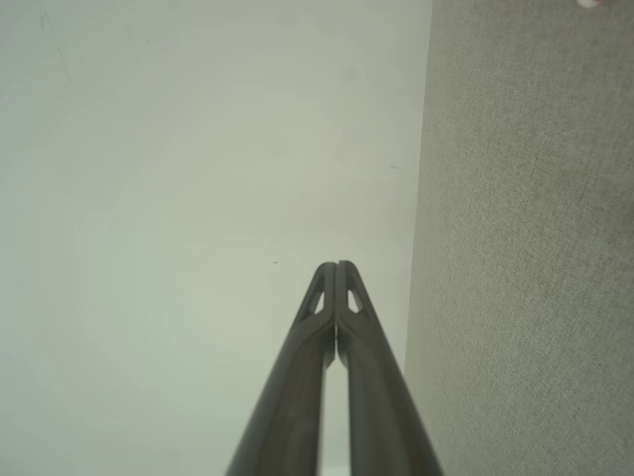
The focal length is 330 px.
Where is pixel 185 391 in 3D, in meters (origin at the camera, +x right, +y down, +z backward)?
(-0.303, 0.352, -0.734)

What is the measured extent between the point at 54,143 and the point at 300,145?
0.401 metres

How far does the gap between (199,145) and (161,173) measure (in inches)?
3.29

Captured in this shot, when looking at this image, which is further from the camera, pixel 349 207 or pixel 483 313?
pixel 349 207

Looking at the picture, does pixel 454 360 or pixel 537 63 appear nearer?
pixel 537 63

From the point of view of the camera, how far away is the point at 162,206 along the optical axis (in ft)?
1.977

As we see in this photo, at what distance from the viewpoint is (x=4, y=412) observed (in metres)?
0.732

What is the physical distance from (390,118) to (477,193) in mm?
367

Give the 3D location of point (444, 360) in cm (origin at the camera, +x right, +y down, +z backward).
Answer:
(13.2, 12.8, -31.7)

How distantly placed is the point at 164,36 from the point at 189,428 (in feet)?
2.656

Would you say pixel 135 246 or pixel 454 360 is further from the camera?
pixel 135 246

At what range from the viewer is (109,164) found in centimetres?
58.0

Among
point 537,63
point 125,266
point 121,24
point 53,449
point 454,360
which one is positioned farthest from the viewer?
point 53,449

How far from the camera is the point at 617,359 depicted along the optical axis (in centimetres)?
11.8

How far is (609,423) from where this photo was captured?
4.76 inches

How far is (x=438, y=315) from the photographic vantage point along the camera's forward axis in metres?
0.329

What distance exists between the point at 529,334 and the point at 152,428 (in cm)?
88.9

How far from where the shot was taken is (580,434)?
0.136 m

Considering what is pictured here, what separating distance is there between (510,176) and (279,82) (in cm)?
44.7

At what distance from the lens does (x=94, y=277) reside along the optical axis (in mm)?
639

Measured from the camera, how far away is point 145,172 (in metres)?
0.584

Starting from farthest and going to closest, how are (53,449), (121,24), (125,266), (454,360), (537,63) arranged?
(53,449)
(125,266)
(121,24)
(454,360)
(537,63)

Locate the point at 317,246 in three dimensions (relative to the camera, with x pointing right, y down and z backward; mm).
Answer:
(1, 17, -642)
